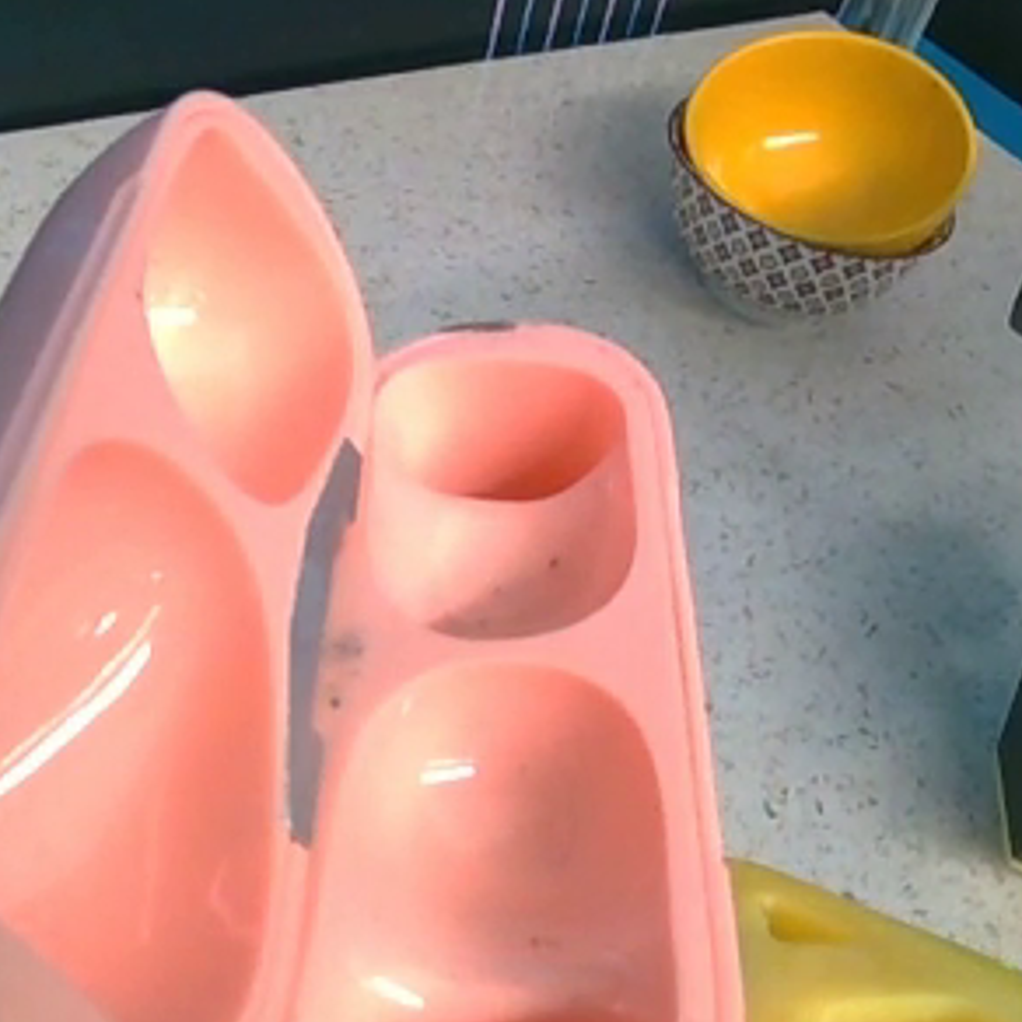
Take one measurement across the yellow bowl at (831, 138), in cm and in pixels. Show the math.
True span ≈ 10.9 cm
Opposite edges: (711, 74), (958, 198)
Span in pixels = sqrt((958 - 711)^2 + (198 - 74)^2) = 276 px
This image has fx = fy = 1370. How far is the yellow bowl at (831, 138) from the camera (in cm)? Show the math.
Distance from the camera = focal length * true span / span in pixels = 1370 * 10.9 / 276 = 54.1 cm
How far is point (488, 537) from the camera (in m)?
0.086
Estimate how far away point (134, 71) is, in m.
0.570
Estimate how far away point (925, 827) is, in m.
0.401
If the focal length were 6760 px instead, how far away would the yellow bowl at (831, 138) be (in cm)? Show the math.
Distance from the camera = focal length * true span / span in pixels = 6760 * 10.9 / 276 = 267.0 cm
